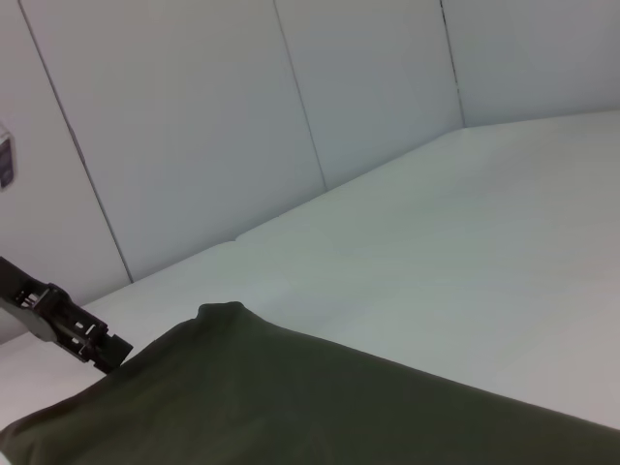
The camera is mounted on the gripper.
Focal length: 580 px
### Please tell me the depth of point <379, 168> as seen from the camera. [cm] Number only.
111.3

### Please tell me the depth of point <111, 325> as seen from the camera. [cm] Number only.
69.0

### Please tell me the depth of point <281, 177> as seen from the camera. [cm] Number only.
100.4

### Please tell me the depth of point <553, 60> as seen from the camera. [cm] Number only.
103.9

